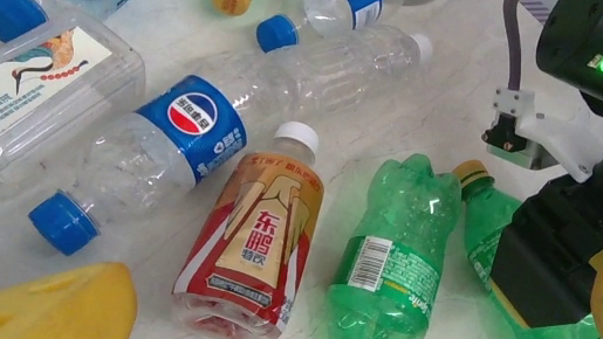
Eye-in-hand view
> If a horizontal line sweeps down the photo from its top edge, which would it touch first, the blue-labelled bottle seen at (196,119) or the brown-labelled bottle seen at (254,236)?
The blue-labelled bottle
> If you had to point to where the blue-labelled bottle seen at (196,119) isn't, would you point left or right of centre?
Right
